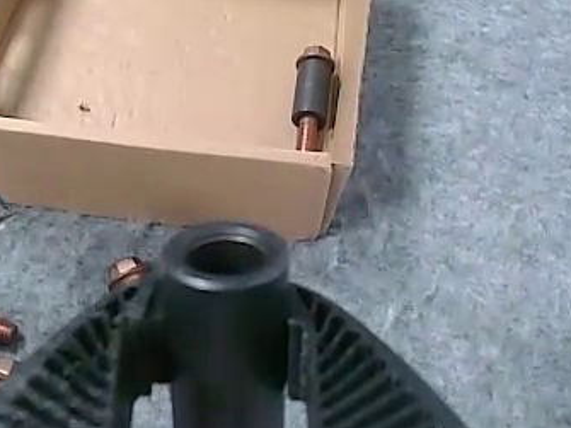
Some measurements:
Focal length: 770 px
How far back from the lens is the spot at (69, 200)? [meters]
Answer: 0.351 meters.
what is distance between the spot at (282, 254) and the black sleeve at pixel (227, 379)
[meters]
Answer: 0.022 meters.
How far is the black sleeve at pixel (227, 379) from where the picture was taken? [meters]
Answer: 0.125 meters.
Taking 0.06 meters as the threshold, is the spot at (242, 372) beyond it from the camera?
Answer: Yes.
